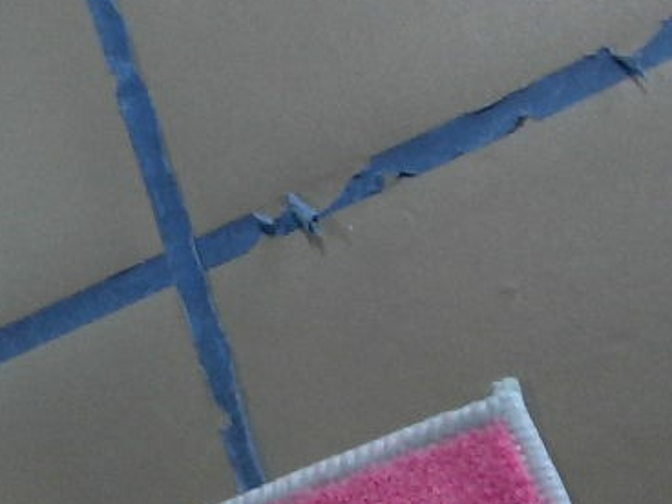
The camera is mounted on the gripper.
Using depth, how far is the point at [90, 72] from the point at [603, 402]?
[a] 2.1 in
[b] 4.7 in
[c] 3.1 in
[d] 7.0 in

d

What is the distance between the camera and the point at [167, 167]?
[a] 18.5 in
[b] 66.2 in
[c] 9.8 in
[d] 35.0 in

c

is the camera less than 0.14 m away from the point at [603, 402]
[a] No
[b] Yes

a

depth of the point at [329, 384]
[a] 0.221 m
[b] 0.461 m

a

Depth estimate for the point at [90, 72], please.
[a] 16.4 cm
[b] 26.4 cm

b

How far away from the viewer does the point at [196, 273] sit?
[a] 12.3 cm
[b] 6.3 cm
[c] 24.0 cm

c

